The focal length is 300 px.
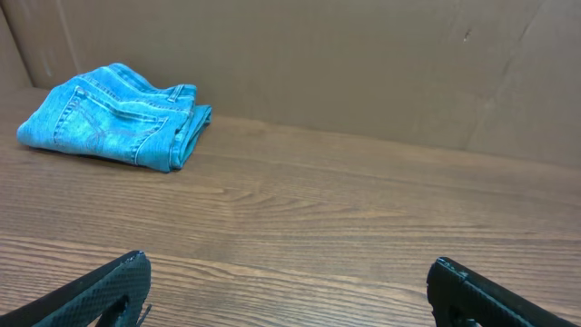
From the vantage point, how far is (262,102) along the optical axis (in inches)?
23.49

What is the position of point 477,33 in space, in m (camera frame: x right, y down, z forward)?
(0.326, -0.230, 0.513)

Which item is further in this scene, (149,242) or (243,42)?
(243,42)

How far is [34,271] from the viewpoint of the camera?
261 millimetres

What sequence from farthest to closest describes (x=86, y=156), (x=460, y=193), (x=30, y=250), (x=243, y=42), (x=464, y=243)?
1. (x=243, y=42)
2. (x=460, y=193)
3. (x=86, y=156)
4. (x=464, y=243)
5. (x=30, y=250)

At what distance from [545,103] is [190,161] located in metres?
0.675

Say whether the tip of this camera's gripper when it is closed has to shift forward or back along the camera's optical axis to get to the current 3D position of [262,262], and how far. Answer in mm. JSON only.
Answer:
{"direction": "forward", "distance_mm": 209}

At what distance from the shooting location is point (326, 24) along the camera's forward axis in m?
0.514

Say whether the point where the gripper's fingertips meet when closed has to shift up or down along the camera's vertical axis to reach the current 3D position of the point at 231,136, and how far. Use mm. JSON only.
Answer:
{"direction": "up", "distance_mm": 83}

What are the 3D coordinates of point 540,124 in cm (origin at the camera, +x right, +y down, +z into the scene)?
(51.0, -8.0, 59.7)

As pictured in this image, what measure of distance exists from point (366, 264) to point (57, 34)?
672mm

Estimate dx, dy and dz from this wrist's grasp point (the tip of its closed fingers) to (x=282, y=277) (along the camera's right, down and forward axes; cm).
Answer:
(-0.8, 7.9, 19.7)

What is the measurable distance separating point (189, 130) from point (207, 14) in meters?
0.217

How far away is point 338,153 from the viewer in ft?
1.781

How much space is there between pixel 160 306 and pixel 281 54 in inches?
17.67

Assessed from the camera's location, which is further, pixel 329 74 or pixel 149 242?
pixel 329 74

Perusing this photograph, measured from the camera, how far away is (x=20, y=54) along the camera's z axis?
0.579 meters

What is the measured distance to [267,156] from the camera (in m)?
0.492

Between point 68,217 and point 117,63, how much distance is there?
333 millimetres

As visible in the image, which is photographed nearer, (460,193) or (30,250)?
(30,250)

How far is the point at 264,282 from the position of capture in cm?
28.4

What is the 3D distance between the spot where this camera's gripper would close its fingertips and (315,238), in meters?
0.258

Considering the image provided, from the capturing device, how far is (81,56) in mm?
570

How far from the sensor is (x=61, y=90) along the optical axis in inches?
17.31

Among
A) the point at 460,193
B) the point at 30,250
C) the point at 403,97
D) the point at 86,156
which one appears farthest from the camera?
the point at 403,97

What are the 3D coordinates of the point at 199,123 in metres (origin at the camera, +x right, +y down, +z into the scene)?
(-0.155, -0.067, 0.496)

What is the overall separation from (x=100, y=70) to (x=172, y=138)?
8.70 inches
